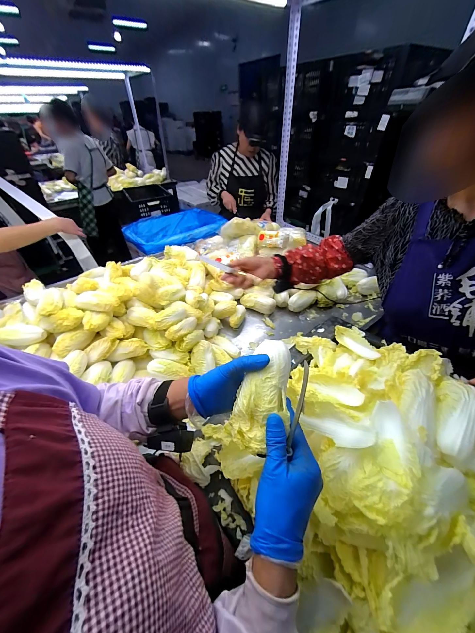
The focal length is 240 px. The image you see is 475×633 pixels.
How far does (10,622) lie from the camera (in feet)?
0.398

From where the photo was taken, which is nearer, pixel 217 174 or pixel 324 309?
pixel 324 309

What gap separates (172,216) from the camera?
1.982 meters

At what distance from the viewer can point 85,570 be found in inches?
6.19

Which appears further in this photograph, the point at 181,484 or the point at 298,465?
the point at 181,484

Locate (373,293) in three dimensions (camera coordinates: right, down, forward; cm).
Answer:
(62.3, -10.4, 108.1)

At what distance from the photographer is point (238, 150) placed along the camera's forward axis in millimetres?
1655

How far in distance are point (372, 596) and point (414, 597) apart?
0.167 ft

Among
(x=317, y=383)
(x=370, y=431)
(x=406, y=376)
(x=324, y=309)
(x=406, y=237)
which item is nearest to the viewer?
(x=370, y=431)

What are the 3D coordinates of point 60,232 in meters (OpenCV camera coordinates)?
(-0.883, -0.418, 1.181)

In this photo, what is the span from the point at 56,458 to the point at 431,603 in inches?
17.51

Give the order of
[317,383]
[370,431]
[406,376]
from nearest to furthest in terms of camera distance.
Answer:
[370,431], [406,376], [317,383]

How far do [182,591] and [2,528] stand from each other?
0.495 feet

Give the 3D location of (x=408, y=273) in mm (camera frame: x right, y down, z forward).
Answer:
(456, -116, 632)

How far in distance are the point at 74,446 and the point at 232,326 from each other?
747mm

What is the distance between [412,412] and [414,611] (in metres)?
0.239

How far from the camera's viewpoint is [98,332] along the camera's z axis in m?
0.729

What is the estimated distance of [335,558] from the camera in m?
0.318

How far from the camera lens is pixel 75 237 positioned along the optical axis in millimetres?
1249

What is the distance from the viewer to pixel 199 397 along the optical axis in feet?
1.145

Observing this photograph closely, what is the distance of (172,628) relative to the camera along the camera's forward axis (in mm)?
171

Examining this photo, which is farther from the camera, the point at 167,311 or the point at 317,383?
the point at 167,311

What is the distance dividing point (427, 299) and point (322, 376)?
1.129 ft
